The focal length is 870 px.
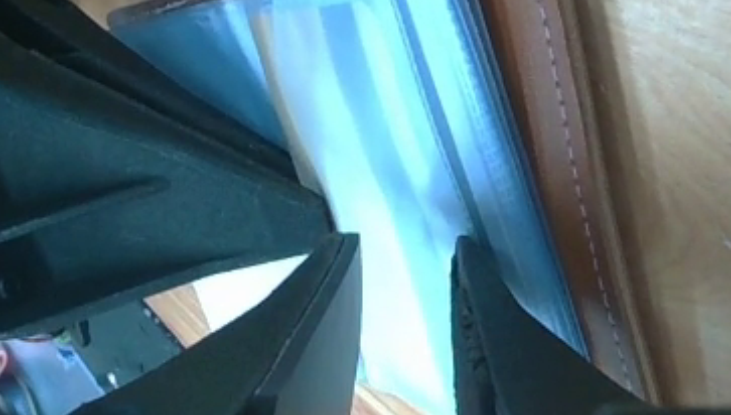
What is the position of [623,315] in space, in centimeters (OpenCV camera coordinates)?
(4.0, 1.7, 13.4)

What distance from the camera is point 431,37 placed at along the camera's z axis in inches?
5.24

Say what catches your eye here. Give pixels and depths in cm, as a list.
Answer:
- card holder (395,107): 14.9 cm

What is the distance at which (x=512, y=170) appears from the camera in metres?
0.134

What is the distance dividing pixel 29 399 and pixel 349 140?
0.749m

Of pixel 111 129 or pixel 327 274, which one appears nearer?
pixel 327 274

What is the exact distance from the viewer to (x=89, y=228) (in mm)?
194

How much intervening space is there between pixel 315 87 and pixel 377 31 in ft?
0.088

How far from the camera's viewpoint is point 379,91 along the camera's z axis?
0.150 metres

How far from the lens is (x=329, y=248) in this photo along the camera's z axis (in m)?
0.136

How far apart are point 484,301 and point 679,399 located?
47 mm

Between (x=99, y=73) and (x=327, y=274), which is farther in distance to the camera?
(x=99, y=73)

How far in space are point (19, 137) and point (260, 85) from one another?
50 mm

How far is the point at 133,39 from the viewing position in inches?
8.52

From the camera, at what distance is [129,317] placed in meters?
0.413

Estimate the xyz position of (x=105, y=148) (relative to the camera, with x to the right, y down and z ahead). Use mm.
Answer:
(-53, -12, 181)

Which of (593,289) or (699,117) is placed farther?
(593,289)

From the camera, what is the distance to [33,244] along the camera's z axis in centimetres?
19.9
